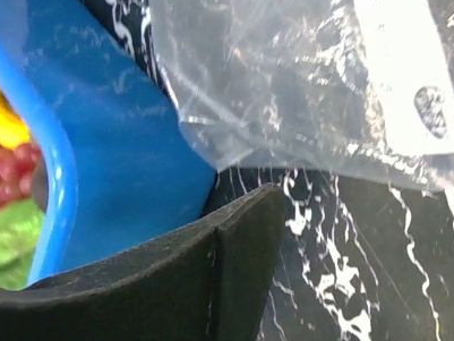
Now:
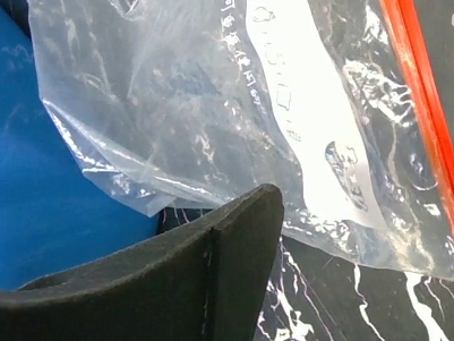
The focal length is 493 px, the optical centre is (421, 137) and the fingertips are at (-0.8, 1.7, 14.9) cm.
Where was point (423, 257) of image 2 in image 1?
out of view
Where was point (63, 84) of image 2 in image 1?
[174, 50]
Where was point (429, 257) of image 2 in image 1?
out of view
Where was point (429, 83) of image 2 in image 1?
out of view
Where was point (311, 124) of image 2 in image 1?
[406, 74]
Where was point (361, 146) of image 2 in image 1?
[449, 87]
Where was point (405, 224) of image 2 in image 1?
out of view
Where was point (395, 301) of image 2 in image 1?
[441, 238]
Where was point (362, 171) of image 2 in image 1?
[448, 106]
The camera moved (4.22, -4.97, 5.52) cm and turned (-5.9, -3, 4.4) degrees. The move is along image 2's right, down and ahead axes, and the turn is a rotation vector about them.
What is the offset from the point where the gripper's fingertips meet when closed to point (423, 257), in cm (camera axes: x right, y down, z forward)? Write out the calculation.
Same point in image 1: out of view, so can't triangulate
Estimated depth ≈ 16.2 cm
Right of the camera = (x − centre x) × depth / focal length = (423 − 421) × 16.2 / 493 = 0.1 cm
Down from the camera = (y − centre y) × depth / focal length = (257 − 137) × 16.2 / 493 = 3.9 cm
From the fingertips = (right, down, depth) − fingertips = (0.1, 3.9, 16.2) − (-0.8, 1.7, 14.9) = (0.9, 2.2, 1.3) cm
Between the fingers? no
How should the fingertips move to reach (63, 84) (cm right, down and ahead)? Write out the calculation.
Same point in image 1: (174, 50)
Lens distortion: small
Without the rotation = (174, 50) rotated by (5.9, 3, -4.4) degrees = (193, 18)
Parallax in x = 193 − 63 = 130 px
Pixels from centre = 193 − 421 = -228 px
Depth = (focal length × move right − pixels from centre × move ahead) / parallax = (493 × 4.22 − (-228) × 5.52) / 130 = (2080.46 − (-1258.56)) / 130 = 3339.02 / 130 = 25.7 cm
Right of the camera ≈ -18.9 cm
Down from the camera ≈ -2.8 cm
From the fingertips = (right, down, depth) − fingertips = (-18.9, -2.8, 25.7) − (-0.8, 1.7, 14.9) = (-18.1, -4.5, 10.8) cm
Between the fingers? no
